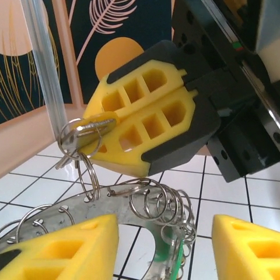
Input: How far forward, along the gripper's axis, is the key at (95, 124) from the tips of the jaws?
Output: 23 mm.
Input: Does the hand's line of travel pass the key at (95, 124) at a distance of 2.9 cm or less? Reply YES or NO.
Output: NO.
